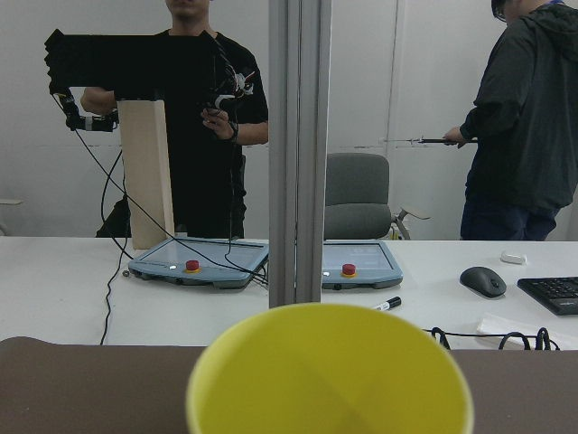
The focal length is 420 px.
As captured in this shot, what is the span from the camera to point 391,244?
1.204 meters

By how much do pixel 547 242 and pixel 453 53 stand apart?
140.8cm

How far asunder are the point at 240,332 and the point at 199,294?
741 millimetres

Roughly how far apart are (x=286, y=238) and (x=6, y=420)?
1.116ft

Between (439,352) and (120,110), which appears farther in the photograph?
(120,110)

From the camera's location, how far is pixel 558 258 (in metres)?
1.119

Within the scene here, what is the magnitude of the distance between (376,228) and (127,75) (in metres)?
1.383

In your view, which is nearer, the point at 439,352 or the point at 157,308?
the point at 439,352

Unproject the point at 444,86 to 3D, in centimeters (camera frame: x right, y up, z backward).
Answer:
(85.2, 73.0, -230.5)

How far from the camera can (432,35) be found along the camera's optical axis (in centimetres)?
222.9

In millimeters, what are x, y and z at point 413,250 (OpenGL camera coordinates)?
(343, -85, -1167)

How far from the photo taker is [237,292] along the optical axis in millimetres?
923

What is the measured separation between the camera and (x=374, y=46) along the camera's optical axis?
224.5 cm

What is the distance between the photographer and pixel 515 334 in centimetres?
63.2

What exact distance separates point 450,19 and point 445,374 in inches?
96.17

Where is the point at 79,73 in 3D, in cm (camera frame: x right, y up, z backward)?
(-51.5, 35.8, -103.1)

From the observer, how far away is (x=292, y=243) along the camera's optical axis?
47.5 centimetres

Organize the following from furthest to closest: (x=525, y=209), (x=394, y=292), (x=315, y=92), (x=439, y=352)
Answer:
(x=525, y=209), (x=394, y=292), (x=315, y=92), (x=439, y=352)

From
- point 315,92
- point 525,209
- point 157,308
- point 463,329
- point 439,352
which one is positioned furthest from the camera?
point 525,209

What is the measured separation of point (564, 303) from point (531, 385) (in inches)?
17.88

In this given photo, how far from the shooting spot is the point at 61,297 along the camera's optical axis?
35.24 inches

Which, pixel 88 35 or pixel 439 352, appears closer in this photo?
pixel 439 352

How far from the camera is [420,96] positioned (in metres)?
2.321
